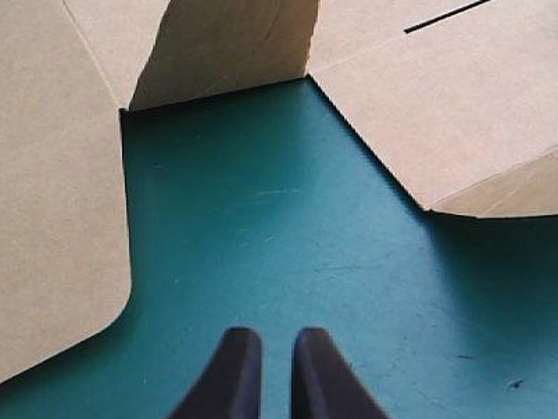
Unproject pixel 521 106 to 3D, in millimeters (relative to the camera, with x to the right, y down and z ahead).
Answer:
(119, -51, 339)

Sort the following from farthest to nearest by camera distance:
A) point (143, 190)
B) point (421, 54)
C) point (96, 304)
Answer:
point (421, 54) > point (143, 190) > point (96, 304)

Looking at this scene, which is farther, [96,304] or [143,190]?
[143,190]

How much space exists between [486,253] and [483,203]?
2.1 cm

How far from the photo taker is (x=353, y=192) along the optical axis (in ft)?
1.02

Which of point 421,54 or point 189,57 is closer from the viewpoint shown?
point 189,57

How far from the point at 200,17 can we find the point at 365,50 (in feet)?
0.41

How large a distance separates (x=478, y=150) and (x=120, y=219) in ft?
0.55

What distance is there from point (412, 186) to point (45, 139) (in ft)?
0.56

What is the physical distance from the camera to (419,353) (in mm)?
266

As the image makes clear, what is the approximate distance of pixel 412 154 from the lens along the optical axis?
0.32 meters

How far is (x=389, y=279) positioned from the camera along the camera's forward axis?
0.28 meters

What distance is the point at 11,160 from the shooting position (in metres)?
0.31

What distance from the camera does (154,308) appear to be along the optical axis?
0.28m

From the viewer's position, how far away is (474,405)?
0.25m

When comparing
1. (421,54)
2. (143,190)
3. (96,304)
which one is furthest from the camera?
(421,54)

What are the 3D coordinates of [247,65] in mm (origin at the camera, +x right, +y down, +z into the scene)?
(-15, -68, 323)

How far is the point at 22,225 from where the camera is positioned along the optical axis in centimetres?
29.0

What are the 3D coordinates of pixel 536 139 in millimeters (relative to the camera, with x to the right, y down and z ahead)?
(122, -33, 327)

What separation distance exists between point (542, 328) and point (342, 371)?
195 mm

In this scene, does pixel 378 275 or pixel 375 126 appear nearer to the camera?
pixel 378 275

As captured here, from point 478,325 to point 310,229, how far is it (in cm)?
7.9

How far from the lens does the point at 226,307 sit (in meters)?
0.28
